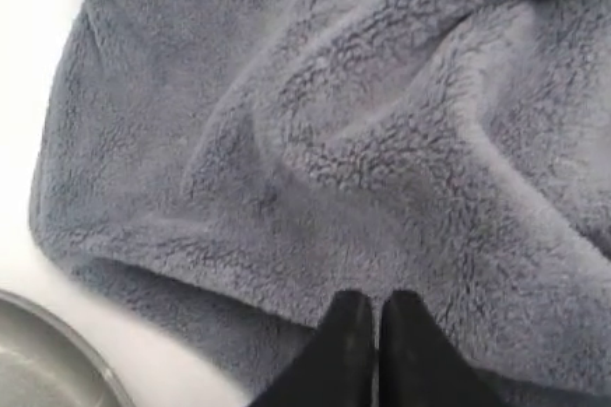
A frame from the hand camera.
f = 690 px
Prompt: Tool tip moves 10 centimeters along its heading. Still short of the towel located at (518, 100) afterwards?
Response: No.

Prompt: how much to move the arm left or right and up or down so it lines up with the towel
In centimeters, please. A rough figure will do.
Response: 4 centimeters right, 3 centimeters up.

